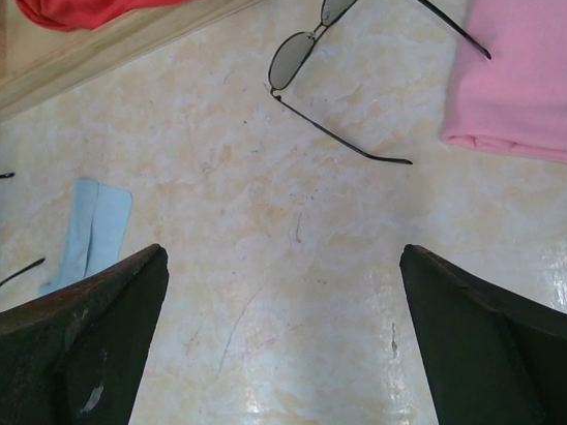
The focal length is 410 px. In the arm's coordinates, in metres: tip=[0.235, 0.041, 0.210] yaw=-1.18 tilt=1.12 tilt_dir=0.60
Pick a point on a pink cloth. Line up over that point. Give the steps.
Pink cloth: pixel (548, 11)
Where the gripper would land: (389, 267)
Offset right in the picture ≈ 0.128 m
Offset up in the picture ≈ 0.179 m
Picture right, in the arm's axes = (cos(yaw), sin(yaw)) = (cos(-1.18), sin(-1.18)) = (0.381, -0.925)
Picture up, in the arm's axes = (-sin(yaw), cos(yaw)) = (0.925, 0.381)
Move = offset right × picture right + offset up × picture up = 0.128 × (0.381, -0.925) + 0.179 × (0.925, 0.381) = (0.214, -0.050) m
Target = tip + move = (0.235, 0.041) + (0.214, -0.050) = (0.449, -0.009) m
Distance to move = √(0.214² + (-0.050)²) = 0.220 m
Lined up before the move (within 0.02 m)? 0.220 ≥ 0.02, so no
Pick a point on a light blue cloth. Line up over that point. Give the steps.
Light blue cloth: pixel (100, 206)
Where the gripper would land: (389, 267)
Offset right in the picture ≈ -0.329 m
Offset up in the picture ≈ 0.073 m
Picture right, in the arm's axes = (cos(yaw), sin(yaw)) = (cos(-1.18), sin(-1.18)) = (0.381, -0.925)
Picture up, in the arm's axes = (-sin(yaw), cos(yaw)) = (0.925, 0.381)
Move = offset right × picture right + offset up × picture up = -0.329 × (0.381, -0.925) + 0.073 × (0.925, 0.381) = (-0.058, 0.332) m
Target = tip + move = (0.235, 0.041) + (-0.058, 0.332) = (0.177, 0.373) m
Distance to move = √((-0.058)² + 0.332²) = 0.337 m
Lined up before the move (within 0.02 m)? 0.337 ≥ 0.02, so no
